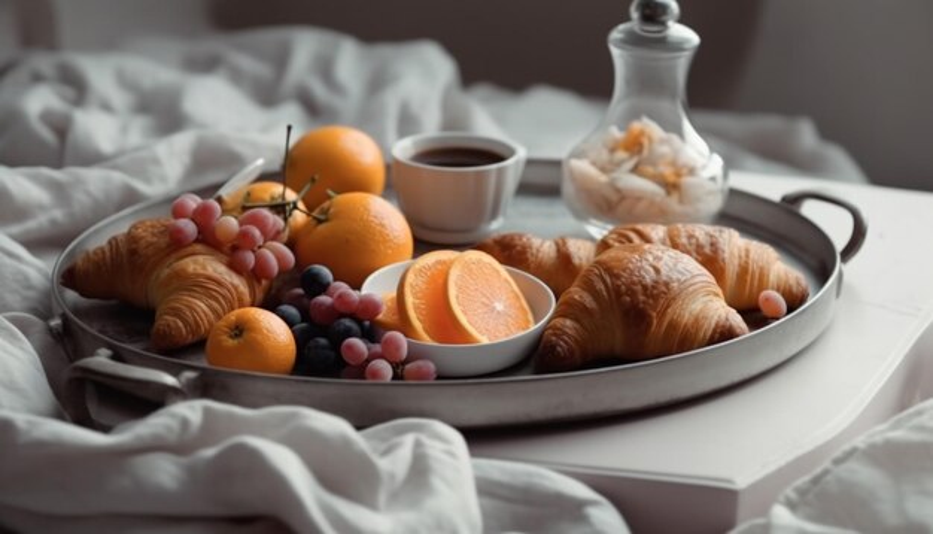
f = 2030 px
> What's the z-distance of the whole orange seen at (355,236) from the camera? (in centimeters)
It's 126.0 centimeters away.
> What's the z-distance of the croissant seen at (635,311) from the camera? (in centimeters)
It's 115.2 centimeters away.
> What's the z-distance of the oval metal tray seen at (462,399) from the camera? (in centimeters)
It's 109.8 centimeters away.
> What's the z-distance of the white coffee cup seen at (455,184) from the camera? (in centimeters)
It's 135.8 centimeters away.
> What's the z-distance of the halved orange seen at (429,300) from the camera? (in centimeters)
It's 117.3 centimeters away.
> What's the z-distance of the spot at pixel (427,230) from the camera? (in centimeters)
It's 138.2 centimeters away.
